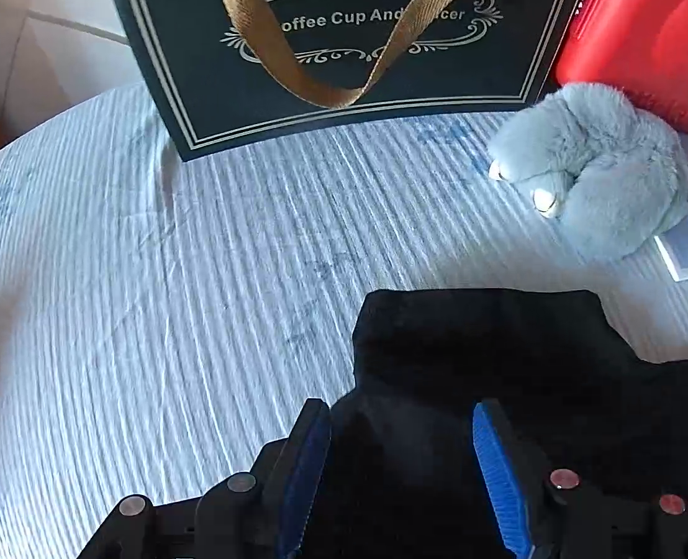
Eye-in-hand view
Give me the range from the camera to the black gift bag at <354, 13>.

Looks like 18.1 centimetres.

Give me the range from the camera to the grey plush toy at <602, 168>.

Looks like 18.3 centimetres.

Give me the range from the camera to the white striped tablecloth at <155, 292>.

Looks like 20.4 centimetres.

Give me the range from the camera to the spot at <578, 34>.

Looks like 19.6 centimetres.

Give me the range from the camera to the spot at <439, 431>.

Looks like 14.7 centimetres.

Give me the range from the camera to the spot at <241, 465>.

Looks like 16.0 centimetres.

